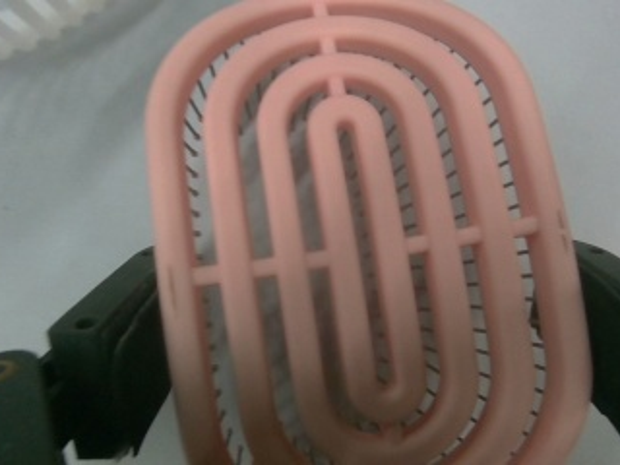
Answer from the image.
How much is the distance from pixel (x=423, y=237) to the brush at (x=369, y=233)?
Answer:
0.010 m
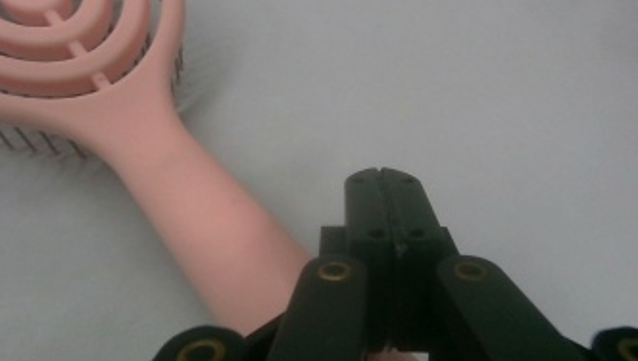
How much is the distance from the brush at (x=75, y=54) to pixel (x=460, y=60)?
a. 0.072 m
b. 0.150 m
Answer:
b.
